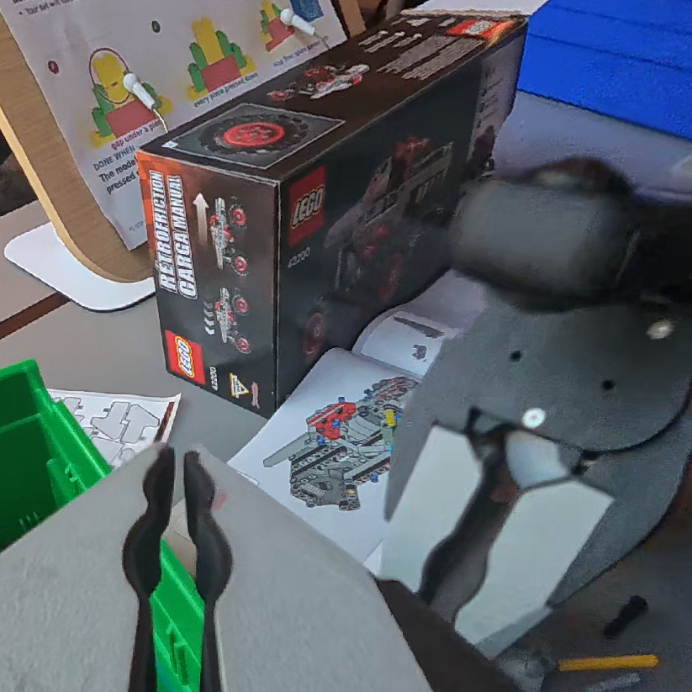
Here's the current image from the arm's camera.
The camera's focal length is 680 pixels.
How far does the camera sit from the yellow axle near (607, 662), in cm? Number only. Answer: 29.0
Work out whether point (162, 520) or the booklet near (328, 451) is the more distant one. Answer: booklet near (328, 451)
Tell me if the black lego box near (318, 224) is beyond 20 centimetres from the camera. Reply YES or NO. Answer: YES
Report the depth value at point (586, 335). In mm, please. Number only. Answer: 252
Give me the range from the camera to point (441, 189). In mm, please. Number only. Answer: 490
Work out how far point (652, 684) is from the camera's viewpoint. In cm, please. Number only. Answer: 28.8
